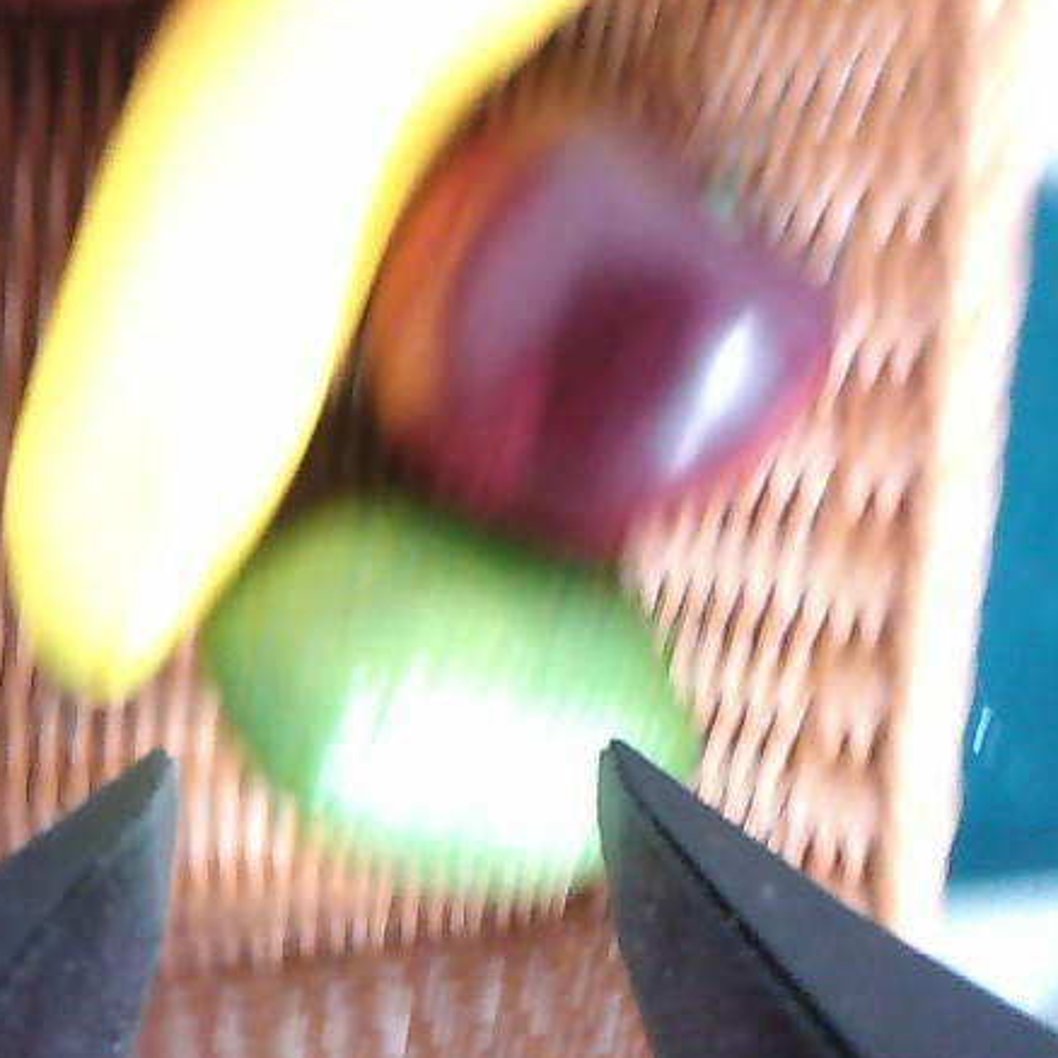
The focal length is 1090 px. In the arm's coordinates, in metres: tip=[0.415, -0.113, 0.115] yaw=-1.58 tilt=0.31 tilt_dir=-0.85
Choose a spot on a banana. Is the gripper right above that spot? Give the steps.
Banana: at (225, 247)
Where the gripper would land: (337, 680)
Gap right in the image ≈ -0.015 m
Gap up in the image ≈ 0.061 m
Image right, in the arm's axes = (cos(yaw), sin(yaw)) = (cos(-1.58), sin(-1.58)) = (-0.009, -1.000)
Image up, in the arm's axes = (-sin(yaw), cos(yaw)) = (1.000, -0.009)
Move = gap right * image right + gap up * image up = -0.015 * (-0.009, -1.000) + 0.061 * (1.000, -0.009) = (0.061, 0.014) m
Target = tip + move = (0.415, -0.113) + (0.061, 0.014) = (0.476, -0.099) m
Distance to move = sqrt(0.061^2 + 0.014^2) = 0.063 m
Lined up (within 0.02 m)? 0.063 >= 0.02, so no
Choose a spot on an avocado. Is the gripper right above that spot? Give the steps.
Avocado: at (448, 696)
Where the gripper would land: (337, 680)
Gap right in the image ≈ 0.016 m
Gap up in the image ≈ -0.003 m
Image right, in the arm's axes = (cos(yaw), sin(yaw)) = (cos(-1.58), sin(-1.58)) = (-0.009, -1.000)
Image up, in the arm's axes = (-sin(yaw), cos(yaw)) = (1.000, -0.009)
Move = gap right * image right + gap up * image up = 0.016 * (-0.009, -1.000) + (-0.003) * (1.000, -0.009) = (-0.003, -0.016) m
Target = tip + move = (0.415, -0.113) + (-0.003, -0.016) = (0.412, -0.129) m
Distance to move = sqrt((-0.003)^2 + (-0.016)^2) = 0.016 m
Lined up (within 0.02 m)? 0.016 < 0.02, so yes
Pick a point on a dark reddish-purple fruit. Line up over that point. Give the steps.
Dark reddish-purple fruit: at (614, 332)
Where the gripper would land: (337, 680)
Gap right in the image ≈ 0.034 m
Gap up in the image ≈ 0.049 m
Image right, in the arm's axes = (cos(yaw), sin(yaw)) = (cos(-1.58), sin(-1.58)) = (-0.009, -1.000)
Image up, in the arm's axes = (-sin(yaw), cos(yaw)) = (1.000, -0.009)
Move = gap right * image right + gap up * image up = 0.034 * (-0.009, -1.000) + 0.049 * (1.000, -0.009) = (0.049, -0.034) m
Target = tip + move = (0.415, -0.113) + (0.049, -0.034) = (0.464, -0.147) m
Distance to move = sqrt(0.049^2 + (-0.034)^2) = 0.060 m
Lined up already (within 0.02 m)? 0.060 >= 0.02, so no
